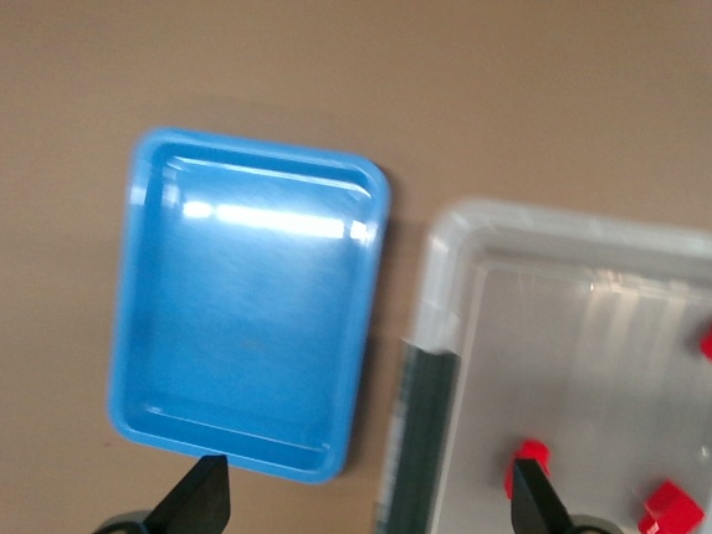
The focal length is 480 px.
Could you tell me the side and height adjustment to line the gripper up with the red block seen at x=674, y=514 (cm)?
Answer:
right: 26.7 cm, down: 16.1 cm
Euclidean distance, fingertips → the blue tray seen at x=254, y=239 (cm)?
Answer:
39.0 cm
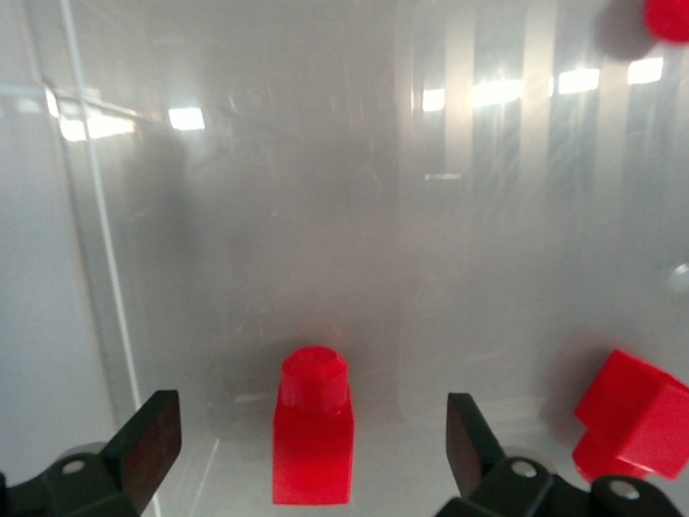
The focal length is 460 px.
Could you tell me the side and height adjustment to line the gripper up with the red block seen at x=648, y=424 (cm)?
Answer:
right: 13.4 cm, down: 1.0 cm
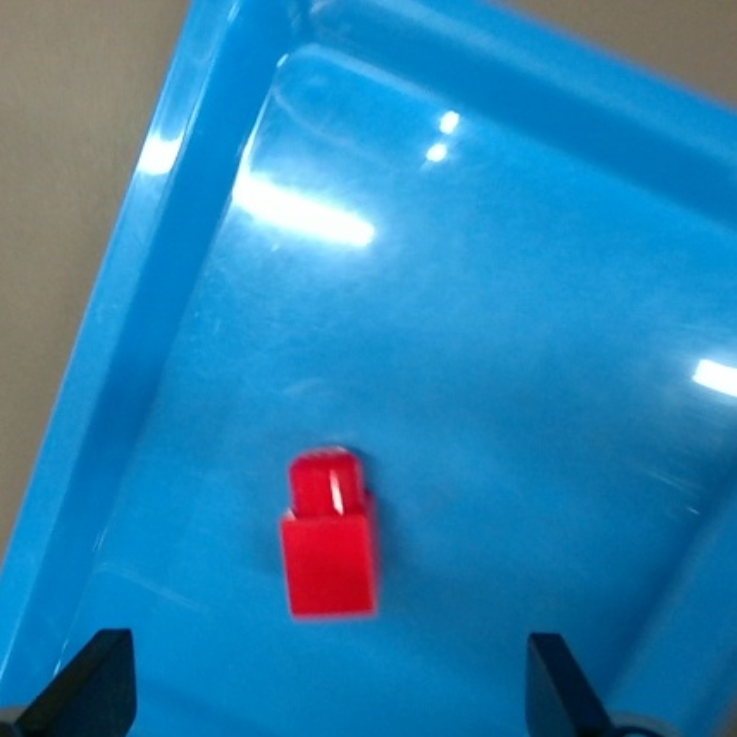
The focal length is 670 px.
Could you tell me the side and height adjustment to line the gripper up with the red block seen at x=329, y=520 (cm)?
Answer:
left: 0.4 cm, up: 2.2 cm
